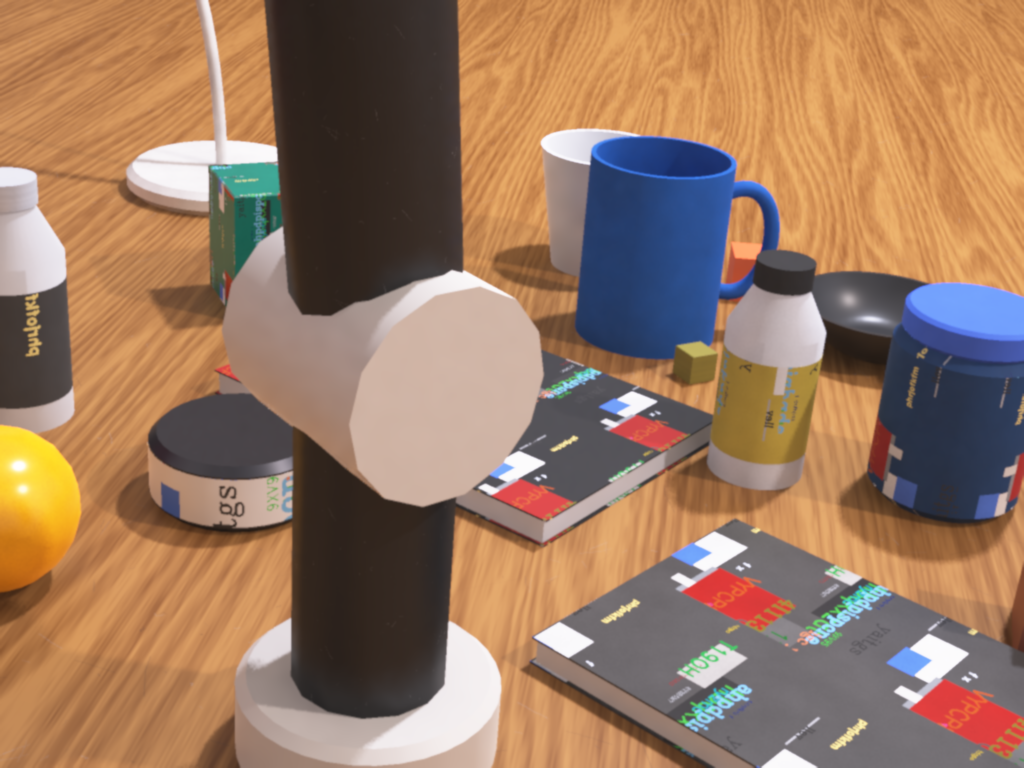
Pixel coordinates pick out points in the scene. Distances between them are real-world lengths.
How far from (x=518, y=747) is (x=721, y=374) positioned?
265 mm

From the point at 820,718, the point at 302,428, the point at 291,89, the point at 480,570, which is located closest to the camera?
the point at 291,89

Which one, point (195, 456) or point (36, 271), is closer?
point (195, 456)

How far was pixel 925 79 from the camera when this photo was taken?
1.660m

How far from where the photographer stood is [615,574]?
2.276ft

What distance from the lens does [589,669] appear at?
60.3cm

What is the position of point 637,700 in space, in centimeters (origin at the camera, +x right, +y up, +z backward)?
(4.9, -12.4, -59.2)

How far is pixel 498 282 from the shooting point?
1.017 meters

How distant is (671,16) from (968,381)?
1.246 meters

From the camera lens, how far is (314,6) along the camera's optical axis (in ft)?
1.382

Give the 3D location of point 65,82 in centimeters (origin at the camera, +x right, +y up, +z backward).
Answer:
(-41.4, 28.0, -140.2)

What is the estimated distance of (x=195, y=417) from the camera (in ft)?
2.397

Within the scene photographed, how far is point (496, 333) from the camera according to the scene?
475 millimetres

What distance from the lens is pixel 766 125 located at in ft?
4.712

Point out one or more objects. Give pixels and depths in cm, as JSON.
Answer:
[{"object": "bottle", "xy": [768, 376], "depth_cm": 75.0}, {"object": "can", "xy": [222, 464], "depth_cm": 69.0}]

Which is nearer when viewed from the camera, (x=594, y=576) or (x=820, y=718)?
(x=820, y=718)

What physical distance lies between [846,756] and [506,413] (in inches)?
7.70

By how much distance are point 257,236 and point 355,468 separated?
470 millimetres
